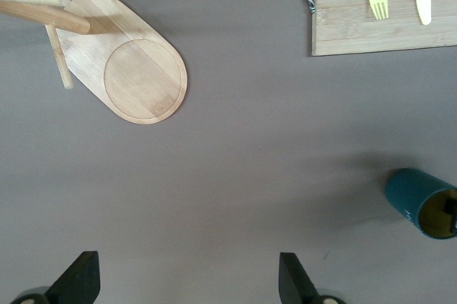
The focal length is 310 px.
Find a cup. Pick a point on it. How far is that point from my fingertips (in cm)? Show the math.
Where the fingertips would meet: at (189, 270), depth ≈ 16.4 cm
Cup: at (417, 198), depth ≈ 45.1 cm
Forward = object depth - fingertip depth = 45.1 - 16.4 = 28.7 cm
Right of the fingertips ≈ 32.3 cm
Down from the fingertips ≈ 0.3 cm
Total distance = √(forward² + right² + down²) = √(28.7² + 32.3² + 0.3²) = 43.2 cm
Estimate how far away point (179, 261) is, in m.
0.574
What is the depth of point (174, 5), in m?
0.453
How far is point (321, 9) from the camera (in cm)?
44.1
